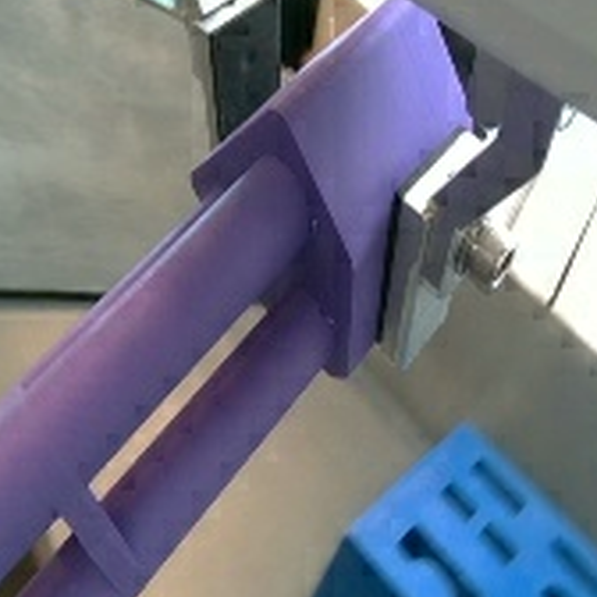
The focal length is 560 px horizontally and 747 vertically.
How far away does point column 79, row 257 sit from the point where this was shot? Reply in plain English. Somewhere near 41.4 centimeters.
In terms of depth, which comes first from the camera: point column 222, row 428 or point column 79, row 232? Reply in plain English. The nearer one is point column 222, row 428.
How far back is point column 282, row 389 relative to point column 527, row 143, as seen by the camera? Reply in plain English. About 2.2 centimeters further away.
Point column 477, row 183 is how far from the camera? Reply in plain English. Estimated at 10.2 centimeters.
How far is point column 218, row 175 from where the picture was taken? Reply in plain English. 11.9 centimeters or so.
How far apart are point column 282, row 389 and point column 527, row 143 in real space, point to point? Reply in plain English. My estimate is 5.8 centimeters.
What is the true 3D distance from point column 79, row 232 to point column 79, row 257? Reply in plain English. 1.5 centimeters
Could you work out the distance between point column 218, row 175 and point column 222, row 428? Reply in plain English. Straight line: 4.0 centimeters.
